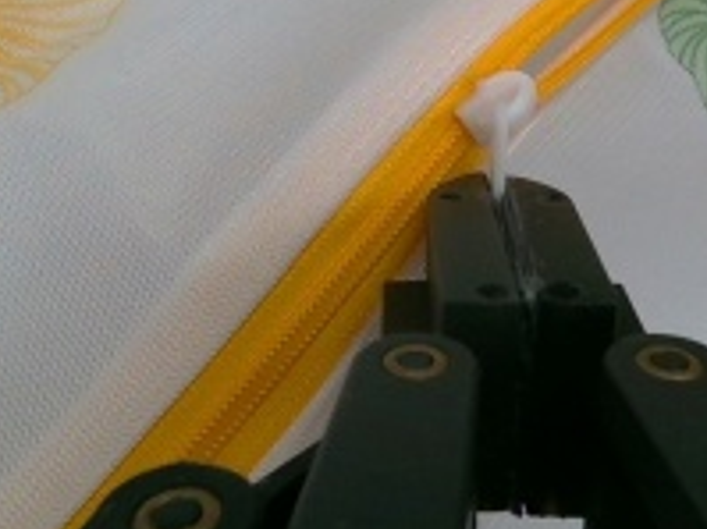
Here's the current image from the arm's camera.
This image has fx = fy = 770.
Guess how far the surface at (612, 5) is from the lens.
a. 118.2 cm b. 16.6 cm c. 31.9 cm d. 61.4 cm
b
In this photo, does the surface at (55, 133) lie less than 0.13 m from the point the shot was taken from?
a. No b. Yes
b
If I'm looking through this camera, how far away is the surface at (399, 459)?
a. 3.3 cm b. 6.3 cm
b
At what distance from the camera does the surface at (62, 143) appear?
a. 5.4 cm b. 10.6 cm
b
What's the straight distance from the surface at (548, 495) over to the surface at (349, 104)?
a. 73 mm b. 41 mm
a
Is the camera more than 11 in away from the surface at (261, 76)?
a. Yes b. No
b
